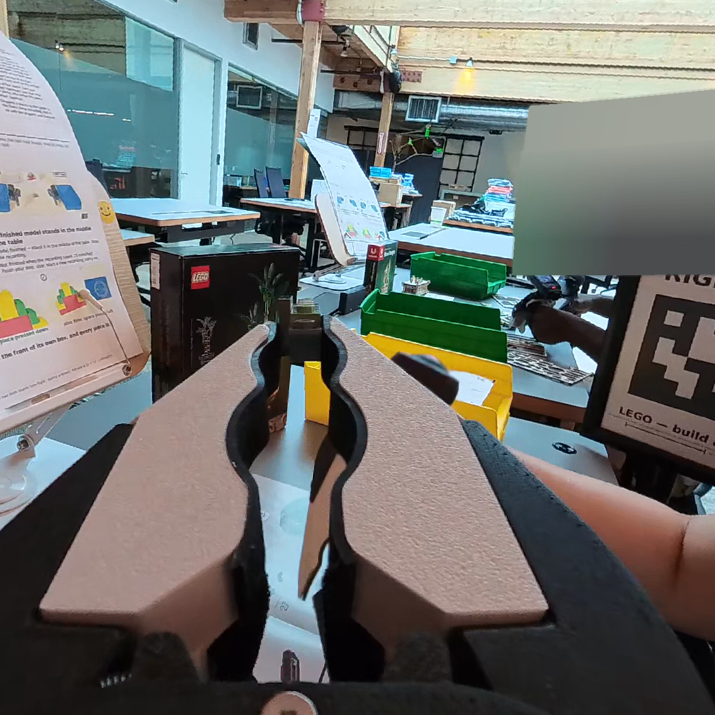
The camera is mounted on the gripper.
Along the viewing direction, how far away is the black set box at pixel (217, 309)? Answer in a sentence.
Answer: The z-distance from the camera to the black set box at pixel (217, 309) is 57.7 cm.
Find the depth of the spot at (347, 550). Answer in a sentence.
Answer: Looking through the camera, the spot at (347, 550) is about 7.1 cm away.
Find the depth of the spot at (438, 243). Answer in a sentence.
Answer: The spot at (438, 243) is at a depth of 228.8 cm.
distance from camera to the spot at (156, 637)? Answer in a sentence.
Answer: In camera coordinates, the spot at (156, 637) has a depth of 5.8 cm.
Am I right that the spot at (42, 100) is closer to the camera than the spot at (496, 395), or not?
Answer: Yes.
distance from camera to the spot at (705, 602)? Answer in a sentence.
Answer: The camera is separated from the spot at (705, 602) by 44.3 cm.
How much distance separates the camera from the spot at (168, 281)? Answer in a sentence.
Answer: From the lens, the spot at (168, 281) is about 54.1 cm away.
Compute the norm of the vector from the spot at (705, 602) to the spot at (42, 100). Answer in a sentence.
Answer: From the spot at (705, 602) to the spot at (42, 100) it is 75.6 cm.
